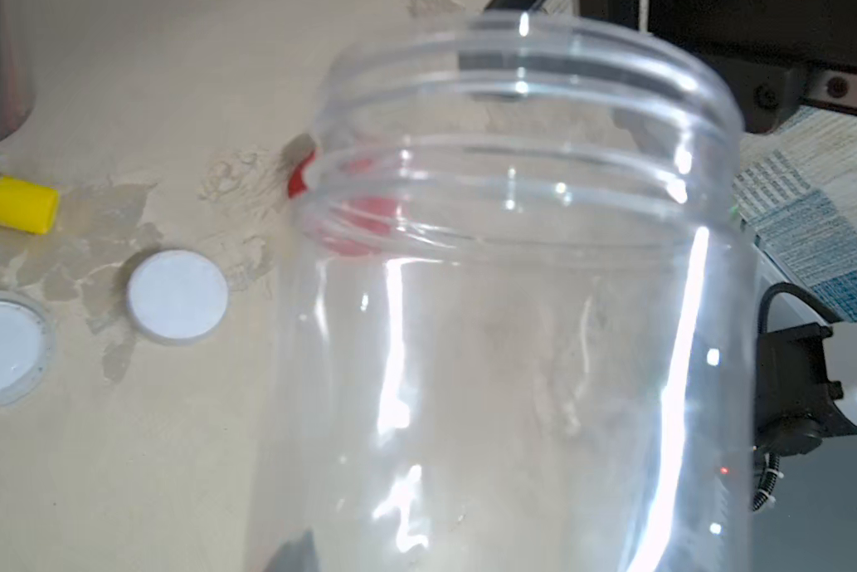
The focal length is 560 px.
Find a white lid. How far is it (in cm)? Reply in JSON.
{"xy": [174, 285], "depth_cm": 32.9}
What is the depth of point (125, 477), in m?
0.29
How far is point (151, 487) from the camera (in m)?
0.30
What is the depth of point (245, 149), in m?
0.39
